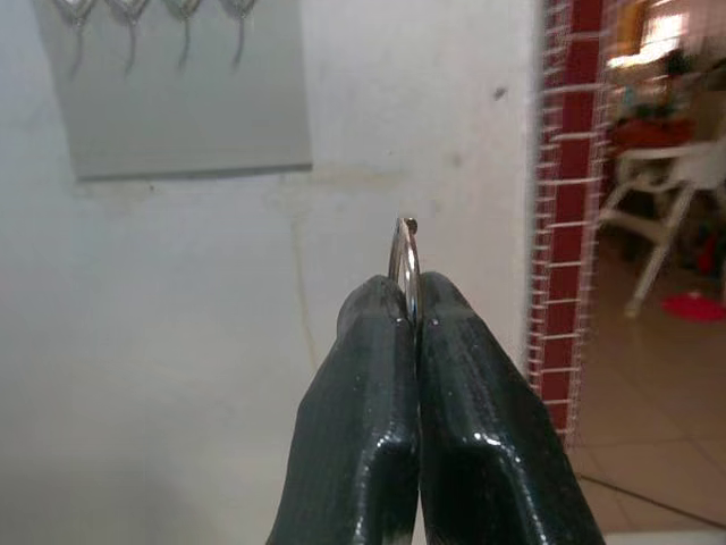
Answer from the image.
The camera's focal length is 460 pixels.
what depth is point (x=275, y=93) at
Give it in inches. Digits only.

20.5

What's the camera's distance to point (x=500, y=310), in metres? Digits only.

0.620

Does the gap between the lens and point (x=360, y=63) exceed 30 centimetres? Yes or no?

Yes

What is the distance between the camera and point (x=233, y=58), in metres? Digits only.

0.508

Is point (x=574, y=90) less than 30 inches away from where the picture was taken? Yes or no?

Yes

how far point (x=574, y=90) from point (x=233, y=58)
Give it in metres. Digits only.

0.384

